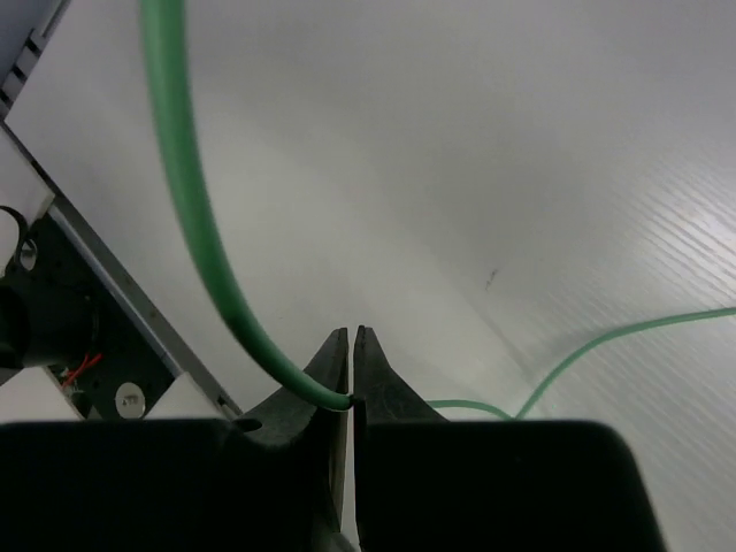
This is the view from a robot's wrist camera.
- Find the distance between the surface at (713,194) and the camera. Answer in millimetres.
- 228 mm
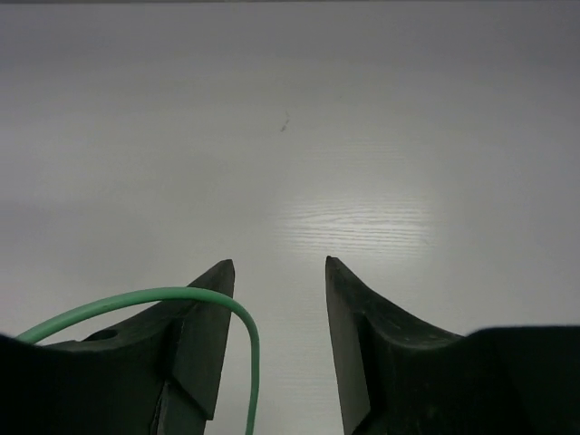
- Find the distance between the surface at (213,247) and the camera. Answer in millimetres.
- 406 mm
